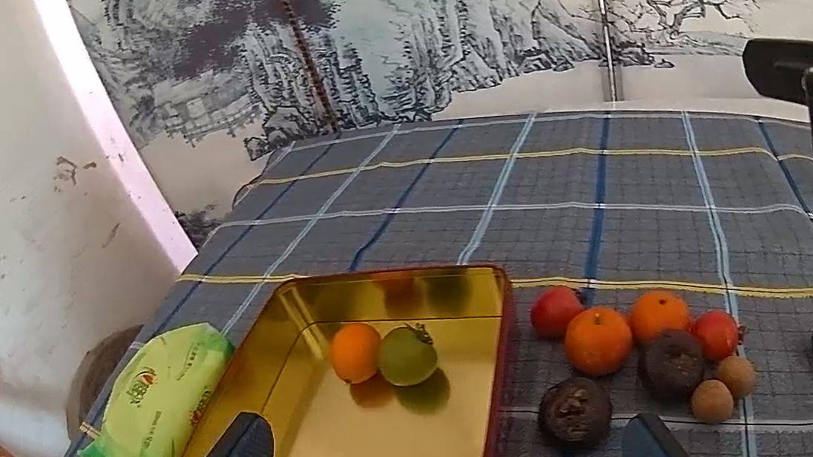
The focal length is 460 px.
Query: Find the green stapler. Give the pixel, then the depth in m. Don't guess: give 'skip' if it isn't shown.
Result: skip
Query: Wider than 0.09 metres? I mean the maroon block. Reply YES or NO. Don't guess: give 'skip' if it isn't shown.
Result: skip
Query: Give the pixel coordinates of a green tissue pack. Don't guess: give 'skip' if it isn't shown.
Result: (162, 402)
